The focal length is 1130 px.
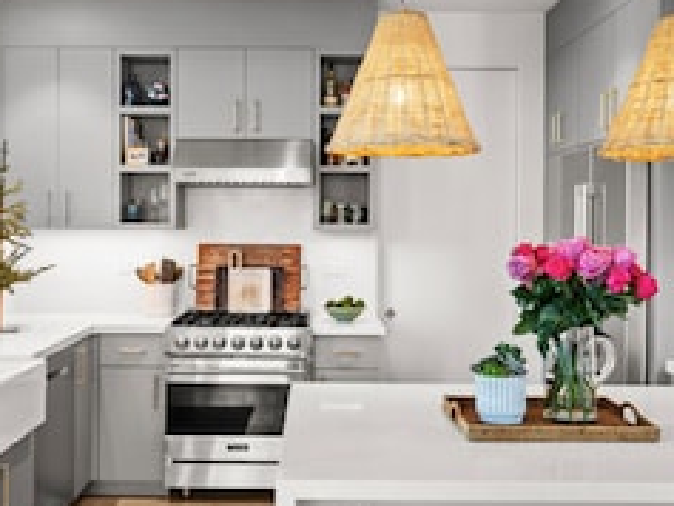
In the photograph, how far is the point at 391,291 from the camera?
20.5 ft

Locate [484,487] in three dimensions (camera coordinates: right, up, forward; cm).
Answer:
(28, -45, 216)

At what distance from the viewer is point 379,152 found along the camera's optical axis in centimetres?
263

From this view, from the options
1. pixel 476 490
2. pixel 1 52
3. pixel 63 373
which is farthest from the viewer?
pixel 1 52

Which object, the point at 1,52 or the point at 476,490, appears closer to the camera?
the point at 476,490

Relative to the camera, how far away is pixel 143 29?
583 centimetres

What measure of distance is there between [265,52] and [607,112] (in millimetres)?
1789

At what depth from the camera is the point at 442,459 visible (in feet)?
7.72

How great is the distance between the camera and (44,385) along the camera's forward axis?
13.8ft

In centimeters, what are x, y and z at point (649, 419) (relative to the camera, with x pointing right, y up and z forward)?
(79, -43, 291)

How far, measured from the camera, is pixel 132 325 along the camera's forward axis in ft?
18.0

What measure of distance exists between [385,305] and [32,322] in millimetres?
1906

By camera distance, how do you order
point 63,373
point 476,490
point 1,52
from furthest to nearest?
1. point 1,52
2. point 63,373
3. point 476,490

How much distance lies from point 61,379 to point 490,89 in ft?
9.55

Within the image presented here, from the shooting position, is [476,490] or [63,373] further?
[63,373]

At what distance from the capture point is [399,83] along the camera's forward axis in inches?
103

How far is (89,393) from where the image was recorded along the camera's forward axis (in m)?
5.37

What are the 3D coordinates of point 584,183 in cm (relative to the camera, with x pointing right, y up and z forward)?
(114, 32, 534)

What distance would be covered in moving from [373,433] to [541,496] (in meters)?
0.58

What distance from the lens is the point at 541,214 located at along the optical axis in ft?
20.5

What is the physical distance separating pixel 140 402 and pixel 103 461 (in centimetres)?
35

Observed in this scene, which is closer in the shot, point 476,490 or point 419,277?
point 476,490

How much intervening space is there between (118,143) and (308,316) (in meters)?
1.34
